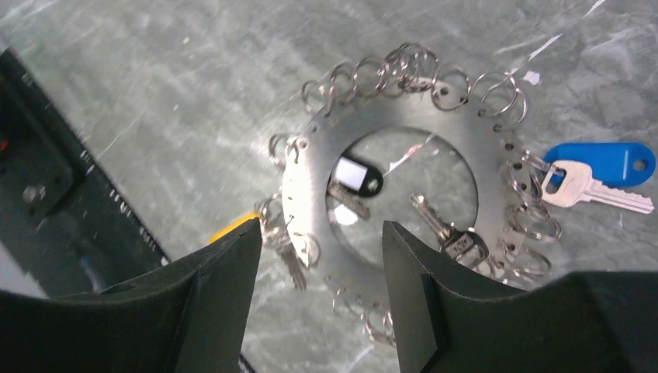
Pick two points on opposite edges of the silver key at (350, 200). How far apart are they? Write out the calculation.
Physical span ~ 3.1 cm
Edge pixels: (328, 184), (369, 215)
Span in the image = sqrt((369 - 328)**2 + (215 - 184)**2) = 51 px
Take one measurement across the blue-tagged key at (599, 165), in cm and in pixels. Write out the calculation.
Physical span ~ 1.8 cm
Edge pixels: (599, 143), (599, 179)
Span in the image = 179 - 143 = 36 px
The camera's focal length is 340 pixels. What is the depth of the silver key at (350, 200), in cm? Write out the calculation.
Distance from the camera = focal length * physical span / span in the image = 340 * 3.1 / 51 = 20.7 cm
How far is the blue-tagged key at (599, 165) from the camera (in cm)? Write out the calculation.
Distance from the camera = focal length * physical span / span in the image = 340 * 1.8 / 36 = 17.0 cm
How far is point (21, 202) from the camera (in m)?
0.270
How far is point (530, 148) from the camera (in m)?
0.177
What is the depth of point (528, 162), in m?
0.178
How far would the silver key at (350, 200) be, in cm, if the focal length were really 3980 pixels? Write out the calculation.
Distance from the camera = focal length * physical span / span in the image = 3980 * 3.1 / 51 = 241.9 cm
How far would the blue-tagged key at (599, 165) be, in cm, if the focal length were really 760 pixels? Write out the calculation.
Distance from the camera = focal length * physical span / span in the image = 760 * 1.8 / 36 = 38.0 cm
